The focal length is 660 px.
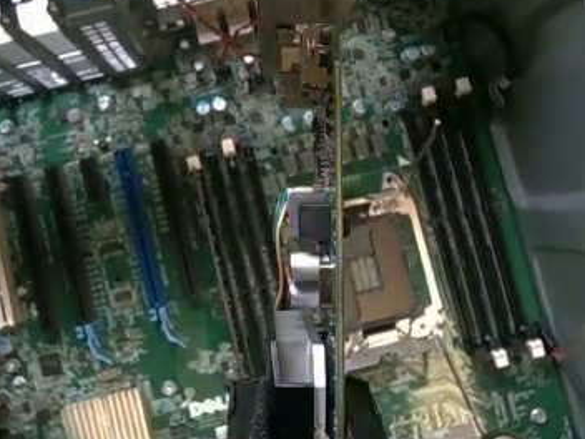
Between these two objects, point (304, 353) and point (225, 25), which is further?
point (225, 25)

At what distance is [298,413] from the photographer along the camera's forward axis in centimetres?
12.4

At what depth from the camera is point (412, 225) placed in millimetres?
379

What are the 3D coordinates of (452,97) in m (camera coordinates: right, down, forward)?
(0.092, -0.070, 0.377)

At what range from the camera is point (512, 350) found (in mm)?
370

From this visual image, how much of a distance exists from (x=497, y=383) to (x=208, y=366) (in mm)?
162

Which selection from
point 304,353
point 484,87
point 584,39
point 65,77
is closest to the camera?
point 304,353

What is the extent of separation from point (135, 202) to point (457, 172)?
183 millimetres

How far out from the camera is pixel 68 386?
366 millimetres

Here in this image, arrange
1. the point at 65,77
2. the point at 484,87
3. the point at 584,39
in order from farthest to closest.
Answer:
the point at 484,87 → the point at 65,77 → the point at 584,39

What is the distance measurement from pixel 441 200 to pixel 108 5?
21.3 centimetres

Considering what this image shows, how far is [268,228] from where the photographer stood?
37.1cm

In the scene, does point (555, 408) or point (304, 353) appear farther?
point (555, 408)

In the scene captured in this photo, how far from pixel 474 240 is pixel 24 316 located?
0.26m

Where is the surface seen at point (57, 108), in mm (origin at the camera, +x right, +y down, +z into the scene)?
(-137, -64, 368)

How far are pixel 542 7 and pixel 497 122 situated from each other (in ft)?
0.34

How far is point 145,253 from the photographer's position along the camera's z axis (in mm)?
359

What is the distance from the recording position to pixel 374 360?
1.199 feet

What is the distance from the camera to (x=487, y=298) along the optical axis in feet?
1.25

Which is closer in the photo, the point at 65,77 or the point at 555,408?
the point at 65,77

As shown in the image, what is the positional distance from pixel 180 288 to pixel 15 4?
177 millimetres

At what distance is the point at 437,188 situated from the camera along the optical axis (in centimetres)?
37.8

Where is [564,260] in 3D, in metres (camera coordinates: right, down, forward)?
(0.135, 0.020, 0.338)
